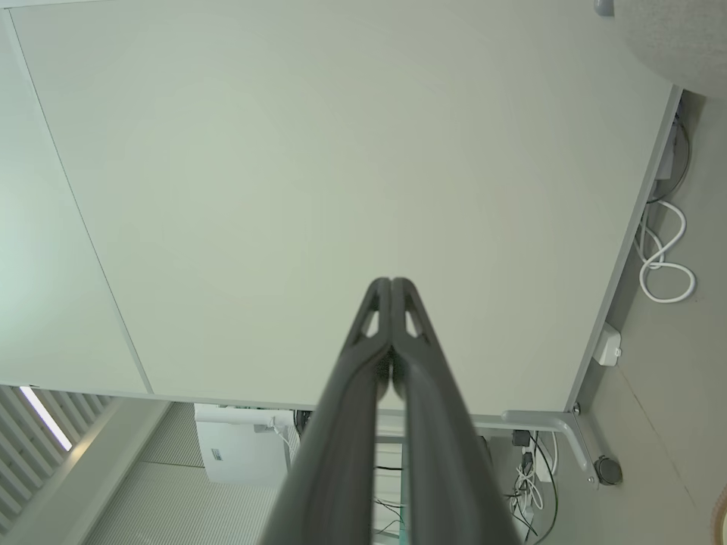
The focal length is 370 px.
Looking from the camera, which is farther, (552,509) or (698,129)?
(552,509)

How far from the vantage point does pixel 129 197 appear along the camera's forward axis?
0.782m

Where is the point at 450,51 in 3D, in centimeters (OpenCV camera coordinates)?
(14.2, -36.4, 58.8)

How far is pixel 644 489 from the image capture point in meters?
0.722

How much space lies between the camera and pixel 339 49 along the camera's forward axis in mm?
609

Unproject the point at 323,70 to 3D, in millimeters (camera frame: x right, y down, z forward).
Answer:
(-68, -344, 628)

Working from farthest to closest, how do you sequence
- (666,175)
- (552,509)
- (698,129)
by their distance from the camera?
(552,509), (666,175), (698,129)

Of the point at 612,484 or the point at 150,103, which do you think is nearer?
the point at 150,103

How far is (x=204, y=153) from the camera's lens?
722 millimetres

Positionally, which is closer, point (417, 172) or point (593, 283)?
point (417, 172)

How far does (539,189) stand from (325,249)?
1.473 ft

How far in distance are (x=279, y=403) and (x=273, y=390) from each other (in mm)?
41

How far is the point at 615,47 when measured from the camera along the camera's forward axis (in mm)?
549

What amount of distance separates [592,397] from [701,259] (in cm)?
52.2

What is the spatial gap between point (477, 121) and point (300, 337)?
2.085 ft

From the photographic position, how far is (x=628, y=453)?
78.6cm

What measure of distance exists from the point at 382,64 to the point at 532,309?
597 mm

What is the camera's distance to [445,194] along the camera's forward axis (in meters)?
0.709

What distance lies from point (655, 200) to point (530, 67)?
39.3 centimetres

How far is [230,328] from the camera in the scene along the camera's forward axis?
3.096 ft

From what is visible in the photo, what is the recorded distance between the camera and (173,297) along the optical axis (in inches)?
35.77

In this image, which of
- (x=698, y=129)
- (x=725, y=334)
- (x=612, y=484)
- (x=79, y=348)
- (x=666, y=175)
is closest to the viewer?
(x=725, y=334)

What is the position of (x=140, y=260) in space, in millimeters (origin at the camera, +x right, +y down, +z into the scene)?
(-498, -29, 862)
